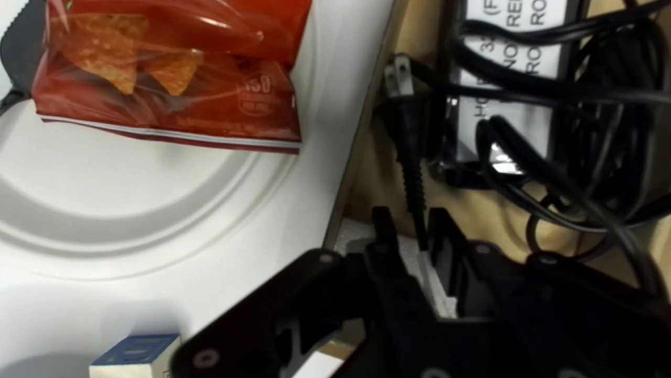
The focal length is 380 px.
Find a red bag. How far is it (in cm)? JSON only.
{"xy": [164, 70], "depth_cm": 15.9}
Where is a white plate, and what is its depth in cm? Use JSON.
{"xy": [117, 202], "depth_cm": 19.9}
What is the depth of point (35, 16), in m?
0.194
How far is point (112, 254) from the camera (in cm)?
18.9
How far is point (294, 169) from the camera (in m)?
0.194
